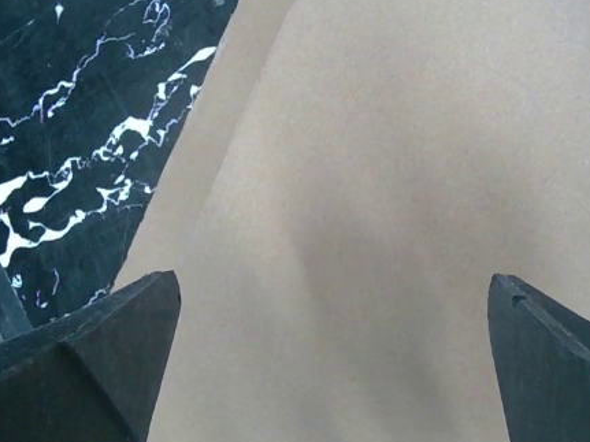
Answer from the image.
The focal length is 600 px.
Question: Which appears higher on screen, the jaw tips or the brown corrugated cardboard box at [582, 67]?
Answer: The brown corrugated cardboard box at [582, 67].

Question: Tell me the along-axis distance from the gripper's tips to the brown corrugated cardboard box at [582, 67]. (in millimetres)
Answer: About 73 millimetres.

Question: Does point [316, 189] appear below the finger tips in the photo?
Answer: No.

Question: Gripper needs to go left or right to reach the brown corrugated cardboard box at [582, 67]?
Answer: Right.

